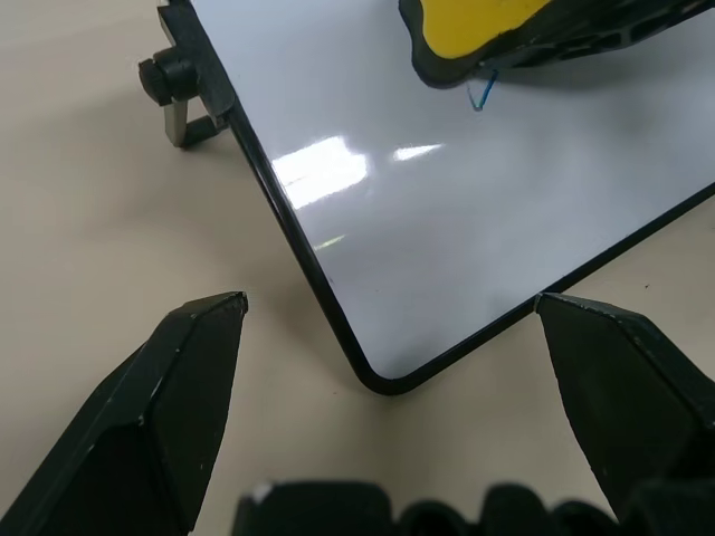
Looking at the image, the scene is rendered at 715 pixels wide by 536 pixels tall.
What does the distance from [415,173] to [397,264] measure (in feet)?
0.09

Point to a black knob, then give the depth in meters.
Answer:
(165, 78), 0.115 meters

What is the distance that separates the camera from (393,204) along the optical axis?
132mm

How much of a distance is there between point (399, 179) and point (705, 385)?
0.299 ft

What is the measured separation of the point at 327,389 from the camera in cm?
13.8

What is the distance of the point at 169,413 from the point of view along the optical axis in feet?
0.21

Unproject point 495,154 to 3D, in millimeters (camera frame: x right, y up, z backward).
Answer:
(45, 37, -142)

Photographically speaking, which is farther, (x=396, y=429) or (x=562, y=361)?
(x=396, y=429)

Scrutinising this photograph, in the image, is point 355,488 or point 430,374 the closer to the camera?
point 355,488

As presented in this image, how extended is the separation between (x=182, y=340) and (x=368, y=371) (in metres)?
0.07

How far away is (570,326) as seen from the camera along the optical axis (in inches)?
3.57

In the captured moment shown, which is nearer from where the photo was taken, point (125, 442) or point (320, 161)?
point (125, 442)

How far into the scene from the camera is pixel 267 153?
4.87 inches

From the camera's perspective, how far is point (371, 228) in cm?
12.9

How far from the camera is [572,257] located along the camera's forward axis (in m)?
0.15

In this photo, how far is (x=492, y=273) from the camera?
5.43 inches

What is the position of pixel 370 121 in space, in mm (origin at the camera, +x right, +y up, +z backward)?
(4, 45, -132)

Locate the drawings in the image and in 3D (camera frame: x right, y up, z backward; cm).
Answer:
(485, 94), at (4.2, 5.7, -14.3)

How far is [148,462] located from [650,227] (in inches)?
6.74
